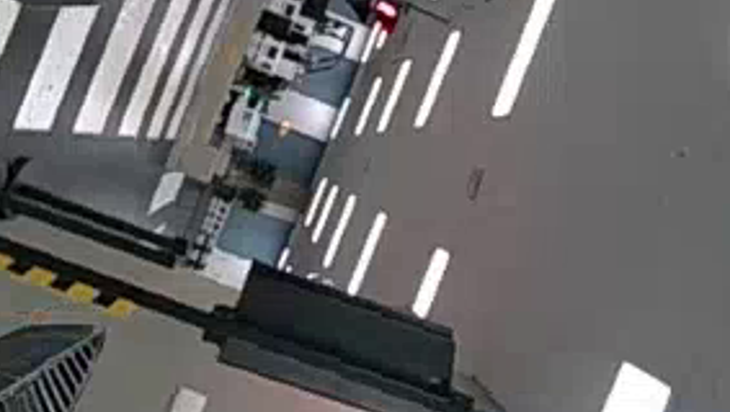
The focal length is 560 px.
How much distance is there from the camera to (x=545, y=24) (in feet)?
14.382

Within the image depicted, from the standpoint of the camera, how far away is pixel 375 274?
6.192m

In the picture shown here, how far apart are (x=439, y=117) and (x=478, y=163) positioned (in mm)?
1677

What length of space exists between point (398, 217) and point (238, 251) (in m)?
7.814

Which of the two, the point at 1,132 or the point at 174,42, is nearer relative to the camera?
the point at 1,132

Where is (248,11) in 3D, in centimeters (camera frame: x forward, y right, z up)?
(674.3, -145.7, 244.8)

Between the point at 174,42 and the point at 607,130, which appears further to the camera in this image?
the point at 174,42

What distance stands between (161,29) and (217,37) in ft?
8.353

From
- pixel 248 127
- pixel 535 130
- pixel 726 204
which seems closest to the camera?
pixel 726 204

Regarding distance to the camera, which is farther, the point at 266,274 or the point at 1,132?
the point at 1,132

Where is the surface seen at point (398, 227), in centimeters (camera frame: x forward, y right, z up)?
(604.4, 34.0, -22.4)

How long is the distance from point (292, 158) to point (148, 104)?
903.6 cm

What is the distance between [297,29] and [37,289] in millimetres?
8081

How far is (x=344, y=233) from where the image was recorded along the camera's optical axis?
815.5cm

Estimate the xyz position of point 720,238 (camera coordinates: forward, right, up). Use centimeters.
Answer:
(214.9, 127.6, -11.1)

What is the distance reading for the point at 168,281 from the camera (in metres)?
2.669

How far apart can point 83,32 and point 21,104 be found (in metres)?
0.537

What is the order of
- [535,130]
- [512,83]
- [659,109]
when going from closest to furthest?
[659,109]
[535,130]
[512,83]

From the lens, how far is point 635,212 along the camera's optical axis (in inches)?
103.67

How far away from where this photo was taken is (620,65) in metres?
3.199

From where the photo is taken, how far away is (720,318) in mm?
2035

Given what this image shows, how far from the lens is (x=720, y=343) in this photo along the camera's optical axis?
78.69 inches

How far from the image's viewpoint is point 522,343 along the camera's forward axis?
10.141 feet
